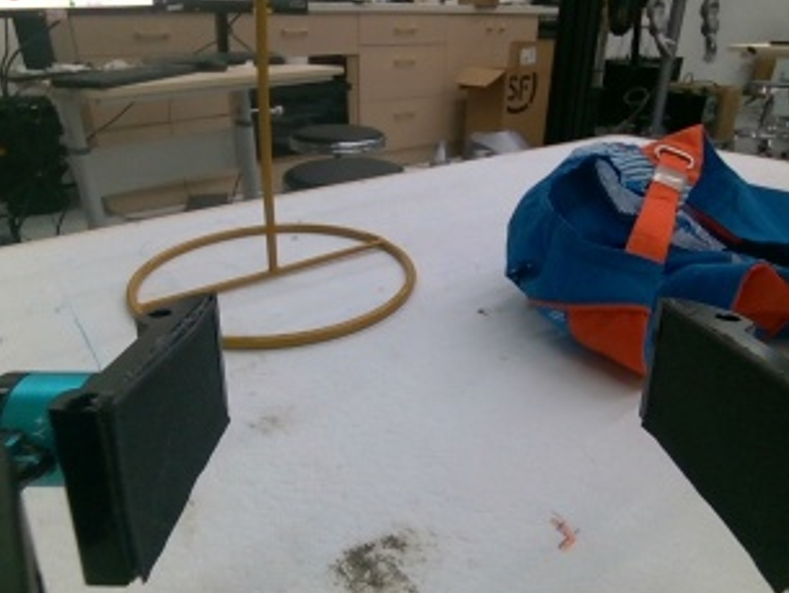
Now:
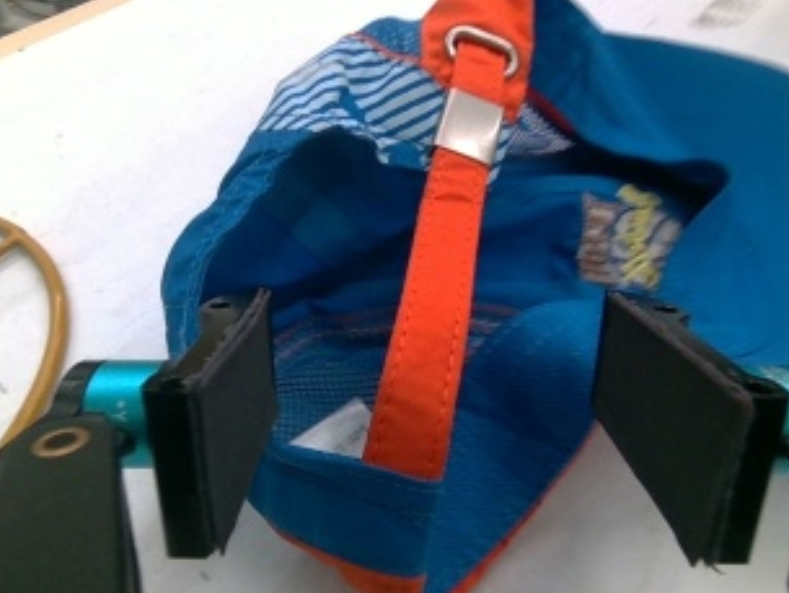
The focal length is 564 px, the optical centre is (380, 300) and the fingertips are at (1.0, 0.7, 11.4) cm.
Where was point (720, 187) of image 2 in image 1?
out of view
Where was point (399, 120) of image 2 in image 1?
[631, 171]
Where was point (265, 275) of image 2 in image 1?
[549, 239]
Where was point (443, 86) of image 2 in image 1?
[654, 164]
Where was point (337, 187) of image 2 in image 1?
[593, 200]
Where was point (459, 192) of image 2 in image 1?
[664, 196]
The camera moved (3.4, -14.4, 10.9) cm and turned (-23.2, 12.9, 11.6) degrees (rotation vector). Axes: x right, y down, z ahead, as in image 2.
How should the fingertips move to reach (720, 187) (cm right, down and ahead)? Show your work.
In image 1: out of view, so can't triangulate
Depth by eye ≈ 18.1 cm
Right of the camera = (x - centre x) · depth / focal length = (720 - 380) · 18.1 / 564 = 10.9 cm
Down from the camera = (y - centre y) · depth / focal length = (187 - 300) · 18.1 / 564 = -3.6 cm
Offset = (right, down, depth) - fingertips = (10.9, -3.6, 18.1) - (1.0, 0.7, 11.4) = (9.9, -4.3, 6.7) cm
Between the fingers? no
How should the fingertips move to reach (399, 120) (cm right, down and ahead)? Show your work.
In image 1: (631, 171)
Lens distortion: small
With the camera's turn undone = (631, 171) rotated by (23.2, -12.9, -11.6) degrees = (467, -135)
Shift in y = -135 - 120 = -255 px
Pixels from centre = -135 - 300 = -435 px
Depth = (focal length · move down - pixels from centre · move ahead) / shift = (564 · (-14.4) - (-435) · 10.9) / (-255) = (-8121.6 - (-4741.5)) / (-255) = -3380.1 / (-255) = 13.3 cm
Right of the camera = (x - centre x) · depth / focal length = (399 - 380) · 13.3 / 564 = 0.4 cm
Down from the camera = (y - centre y) · depth / focal length = (120 - 300) · 13.3 / 564 = -4.2 cm
Offset = (right, down, depth) - fingertips = (0.4, -4.2, 13.3) - (1.0, 0.7, 11.4) = (-0.6, -4.9, 1.9) cm
Between the fingers? no
